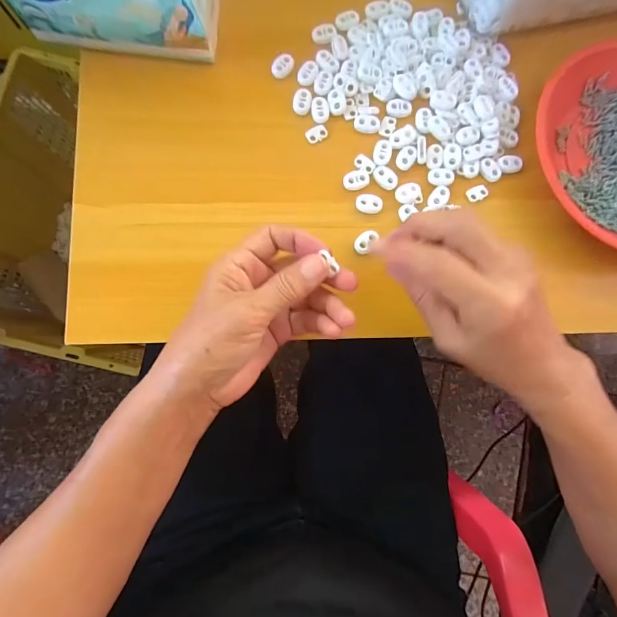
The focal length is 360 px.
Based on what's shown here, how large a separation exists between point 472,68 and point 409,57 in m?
0.058

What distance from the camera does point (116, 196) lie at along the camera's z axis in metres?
0.298

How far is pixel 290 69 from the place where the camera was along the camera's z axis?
1.027 feet

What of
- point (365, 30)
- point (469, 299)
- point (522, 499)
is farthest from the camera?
point (522, 499)

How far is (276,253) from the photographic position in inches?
10.03

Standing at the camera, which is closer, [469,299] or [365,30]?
[469,299]

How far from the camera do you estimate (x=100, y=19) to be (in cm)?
27.3

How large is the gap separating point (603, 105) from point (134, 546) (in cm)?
53.4

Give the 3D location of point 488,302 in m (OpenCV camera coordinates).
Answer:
(0.100, -0.003, 0.200)

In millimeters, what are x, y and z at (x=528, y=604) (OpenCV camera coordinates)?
(194, 261, 319)

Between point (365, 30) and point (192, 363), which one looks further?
point (365, 30)

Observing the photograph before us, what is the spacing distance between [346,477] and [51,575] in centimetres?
26.3

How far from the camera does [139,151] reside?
30.1 cm

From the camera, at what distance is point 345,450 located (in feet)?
1.320

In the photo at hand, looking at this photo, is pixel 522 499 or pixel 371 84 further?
pixel 522 499

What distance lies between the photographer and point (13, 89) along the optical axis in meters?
0.596

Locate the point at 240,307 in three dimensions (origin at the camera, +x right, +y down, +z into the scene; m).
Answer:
(-0.041, -0.001, 0.214)

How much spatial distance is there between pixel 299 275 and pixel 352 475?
26.4cm

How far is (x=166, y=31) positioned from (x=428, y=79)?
0.710 feet

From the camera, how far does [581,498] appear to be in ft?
0.871

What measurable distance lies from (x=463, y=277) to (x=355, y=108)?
0.196 m

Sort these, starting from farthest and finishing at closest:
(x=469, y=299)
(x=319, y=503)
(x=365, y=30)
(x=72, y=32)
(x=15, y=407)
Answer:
1. (x=15, y=407)
2. (x=319, y=503)
3. (x=365, y=30)
4. (x=72, y=32)
5. (x=469, y=299)

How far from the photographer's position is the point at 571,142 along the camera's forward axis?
0.328m
